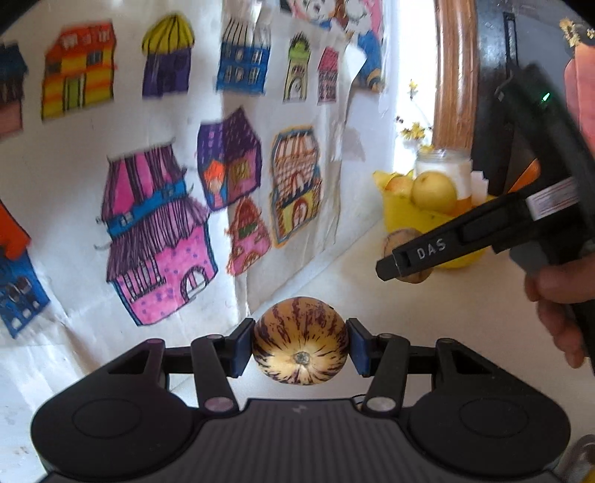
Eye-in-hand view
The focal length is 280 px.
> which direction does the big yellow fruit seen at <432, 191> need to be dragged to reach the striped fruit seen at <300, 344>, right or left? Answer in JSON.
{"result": "left"}
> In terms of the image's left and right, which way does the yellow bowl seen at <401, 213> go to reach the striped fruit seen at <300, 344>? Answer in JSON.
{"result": "left"}
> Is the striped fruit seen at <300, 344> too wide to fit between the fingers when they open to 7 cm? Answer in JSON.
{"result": false}
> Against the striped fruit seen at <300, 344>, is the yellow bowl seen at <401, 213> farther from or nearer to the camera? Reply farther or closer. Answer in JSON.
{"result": "farther"}
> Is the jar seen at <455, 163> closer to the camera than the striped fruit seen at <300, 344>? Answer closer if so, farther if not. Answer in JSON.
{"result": "farther"}
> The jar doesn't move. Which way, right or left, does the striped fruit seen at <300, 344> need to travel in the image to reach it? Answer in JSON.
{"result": "right"}
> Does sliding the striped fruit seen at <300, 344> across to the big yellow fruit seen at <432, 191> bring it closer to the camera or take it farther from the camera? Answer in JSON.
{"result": "farther"}
